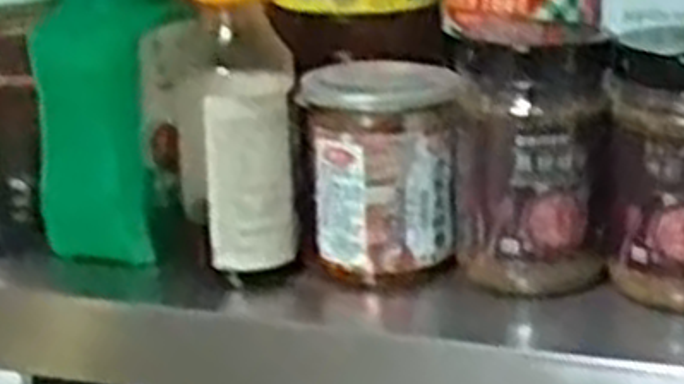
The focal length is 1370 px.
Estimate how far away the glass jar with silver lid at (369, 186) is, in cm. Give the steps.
Edges: (376, 60), (376, 286)
Real size ≈ 9.6 cm
Apparent size = 286 − 60 = 226 px
Distance from the camera = focal length × real size ÷ apparent size = 1370 × 9.6 ÷ 226 = 58.2 cm
